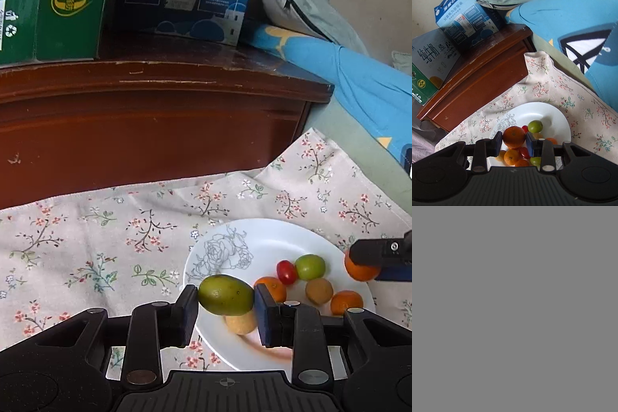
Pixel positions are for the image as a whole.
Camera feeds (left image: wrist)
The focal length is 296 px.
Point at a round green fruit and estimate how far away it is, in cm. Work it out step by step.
Pixel: (310, 266)
Endpoints: (307, 254), (314, 279)
Size in the image = √((314 - 307)² + (279 - 254)²) = 26 px
Physical size ≈ 2.7 cm
Distance from the camera = focal length · physical size / size in the image = 296 · 2.7 / 26 = 30.7 cm
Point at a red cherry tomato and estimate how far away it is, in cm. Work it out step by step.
Pixel: (286, 271)
Endpoints: (282, 260), (290, 284)
Size in the image = √((290 - 282)² + (284 - 260)²) = 25 px
Physical size ≈ 2.7 cm
Distance from the camera = focal length · physical size / size in the image = 296 · 2.7 / 25 = 32.0 cm
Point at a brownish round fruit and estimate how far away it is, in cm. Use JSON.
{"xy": [319, 290], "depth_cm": 27.7}
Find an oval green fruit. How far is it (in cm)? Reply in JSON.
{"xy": [225, 294], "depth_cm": 14.0}
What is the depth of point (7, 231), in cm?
25.6
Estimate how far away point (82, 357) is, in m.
0.064
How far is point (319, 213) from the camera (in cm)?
40.4
